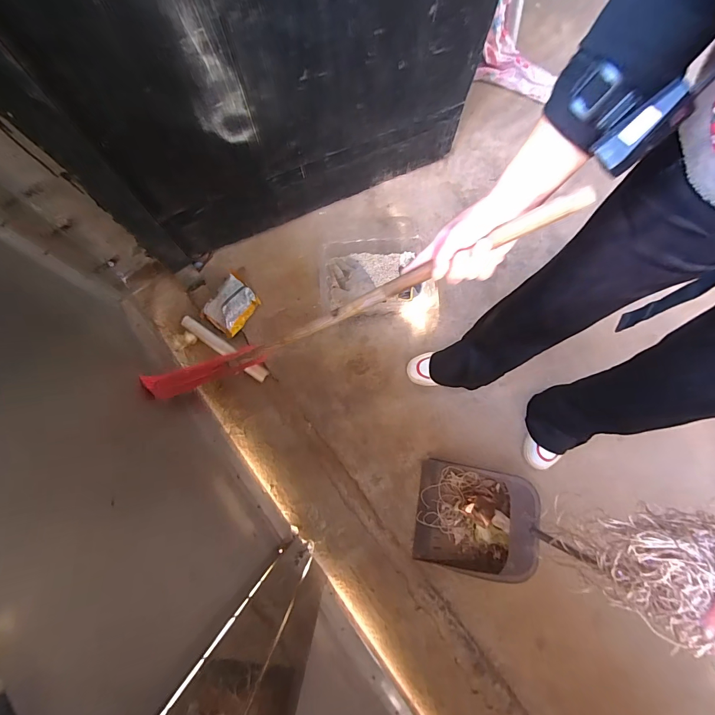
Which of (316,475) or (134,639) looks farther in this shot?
(316,475)

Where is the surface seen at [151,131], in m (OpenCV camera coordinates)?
(-0.423, -0.463, 0.731)

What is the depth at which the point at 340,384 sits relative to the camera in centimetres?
107.2

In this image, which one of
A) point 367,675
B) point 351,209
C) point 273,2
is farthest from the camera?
point 351,209

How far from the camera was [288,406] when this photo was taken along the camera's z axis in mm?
1042

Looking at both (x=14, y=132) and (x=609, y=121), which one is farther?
(x=14, y=132)

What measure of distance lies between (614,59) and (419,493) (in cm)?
93.1

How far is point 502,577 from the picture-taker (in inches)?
33.08

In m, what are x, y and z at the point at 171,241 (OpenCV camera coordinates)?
(-0.523, -0.327, 1.006)

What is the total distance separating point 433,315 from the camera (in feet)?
3.67

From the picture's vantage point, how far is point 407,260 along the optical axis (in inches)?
42.87

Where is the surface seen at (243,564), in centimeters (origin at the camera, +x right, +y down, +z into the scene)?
(-26.1, 47.3, 81.6)

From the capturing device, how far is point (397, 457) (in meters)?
1.02

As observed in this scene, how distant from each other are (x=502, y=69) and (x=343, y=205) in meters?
0.81

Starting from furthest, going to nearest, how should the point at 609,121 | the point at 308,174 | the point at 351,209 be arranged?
1. the point at 351,209
2. the point at 308,174
3. the point at 609,121

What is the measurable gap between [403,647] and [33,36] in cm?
138.5

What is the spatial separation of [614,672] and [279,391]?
1116 mm

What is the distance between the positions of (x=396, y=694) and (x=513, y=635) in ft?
1.07

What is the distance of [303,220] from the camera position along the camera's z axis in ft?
3.88

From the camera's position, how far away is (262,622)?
2.838ft

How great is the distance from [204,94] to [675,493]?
158.0 centimetres

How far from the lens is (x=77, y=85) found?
2.013 ft

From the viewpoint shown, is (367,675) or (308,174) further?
(308,174)
